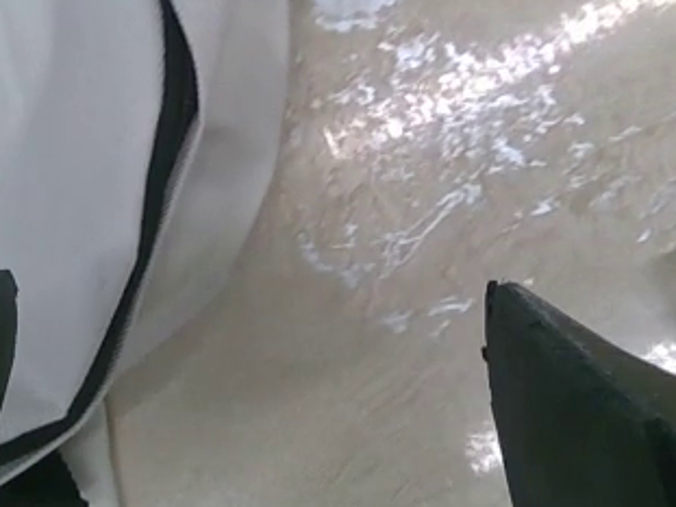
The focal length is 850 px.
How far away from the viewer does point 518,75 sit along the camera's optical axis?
0.248 m

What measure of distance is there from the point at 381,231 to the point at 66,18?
108 mm

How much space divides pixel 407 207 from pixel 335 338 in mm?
43

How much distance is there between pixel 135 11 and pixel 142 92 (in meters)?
0.022

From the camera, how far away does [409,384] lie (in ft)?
0.821

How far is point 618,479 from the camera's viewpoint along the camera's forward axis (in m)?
0.092

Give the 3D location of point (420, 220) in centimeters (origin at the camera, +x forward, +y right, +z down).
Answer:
(24.9, 2.4, -1.0)

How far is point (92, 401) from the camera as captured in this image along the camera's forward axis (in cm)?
22.4

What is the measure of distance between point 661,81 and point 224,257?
5.41 inches

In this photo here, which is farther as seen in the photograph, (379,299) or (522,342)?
(379,299)

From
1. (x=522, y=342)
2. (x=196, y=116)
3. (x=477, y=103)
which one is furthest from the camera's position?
(x=477, y=103)

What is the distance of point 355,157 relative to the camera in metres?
0.247

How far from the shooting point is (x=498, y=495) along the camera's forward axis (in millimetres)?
252

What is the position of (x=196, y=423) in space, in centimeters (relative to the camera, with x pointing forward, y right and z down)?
(24.9, -4.1, 4.8)

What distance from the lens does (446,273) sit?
24.9 cm

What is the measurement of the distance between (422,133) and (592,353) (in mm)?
144

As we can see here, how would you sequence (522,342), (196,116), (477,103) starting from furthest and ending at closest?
(477,103), (196,116), (522,342)

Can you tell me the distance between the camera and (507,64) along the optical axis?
9.75 inches

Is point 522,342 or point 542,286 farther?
point 542,286

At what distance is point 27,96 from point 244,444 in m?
0.117

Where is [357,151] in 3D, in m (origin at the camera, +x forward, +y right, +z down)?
(0.247, 0.006, -0.030)

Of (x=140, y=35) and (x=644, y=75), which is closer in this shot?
(x=140, y=35)

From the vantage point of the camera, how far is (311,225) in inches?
9.75
